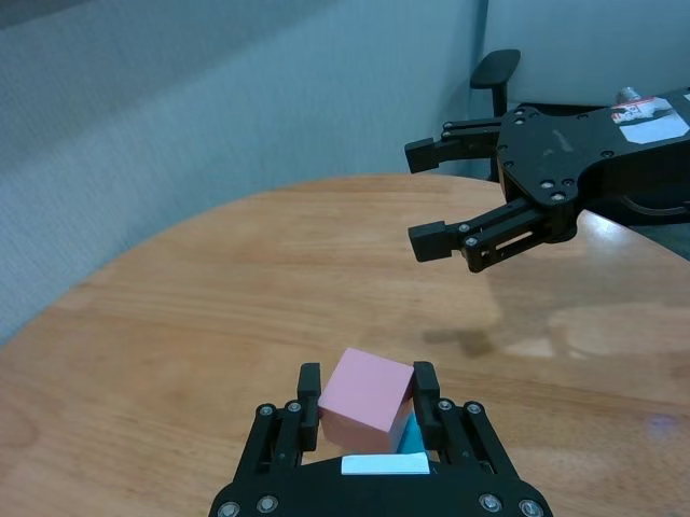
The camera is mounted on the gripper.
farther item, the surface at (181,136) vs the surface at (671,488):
The surface at (181,136).
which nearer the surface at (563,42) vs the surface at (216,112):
The surface at (216,112).
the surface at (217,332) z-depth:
335 millimeters.
